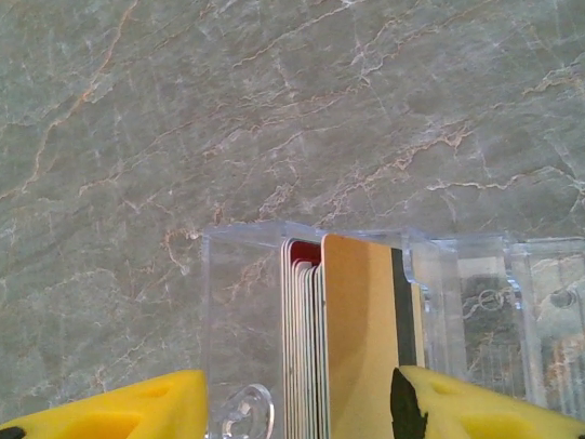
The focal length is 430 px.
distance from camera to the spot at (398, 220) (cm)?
Estimated at 18.7 centimetres.
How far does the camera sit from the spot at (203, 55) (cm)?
I'd estimate 25.1 centimetres.
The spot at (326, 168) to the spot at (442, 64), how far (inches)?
2.7 inches or so.
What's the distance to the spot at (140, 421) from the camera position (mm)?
Maybe 67 millimetres.
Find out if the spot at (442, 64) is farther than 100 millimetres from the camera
yep
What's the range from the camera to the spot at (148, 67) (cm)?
26.8 centimetres from the camera.
